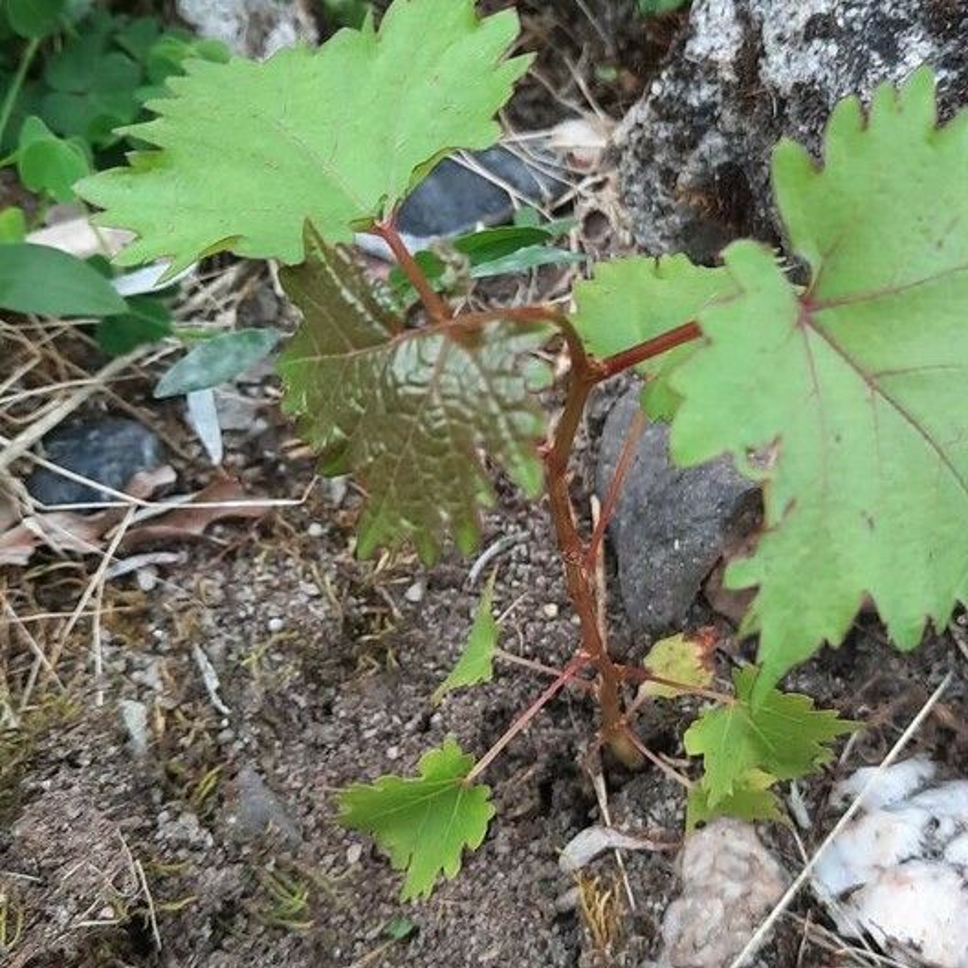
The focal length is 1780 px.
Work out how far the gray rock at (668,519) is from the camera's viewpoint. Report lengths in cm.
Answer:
around 48.3 centimeters
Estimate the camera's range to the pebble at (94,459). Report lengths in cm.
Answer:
around 51.3 centimeters
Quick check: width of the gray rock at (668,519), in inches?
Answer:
around 1.6 inches
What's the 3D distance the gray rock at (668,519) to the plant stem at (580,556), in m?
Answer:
around 0.089 meters
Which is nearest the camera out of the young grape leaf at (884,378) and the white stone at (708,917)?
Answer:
the young grape leaf
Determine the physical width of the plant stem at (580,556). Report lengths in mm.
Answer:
around 6 millimeters
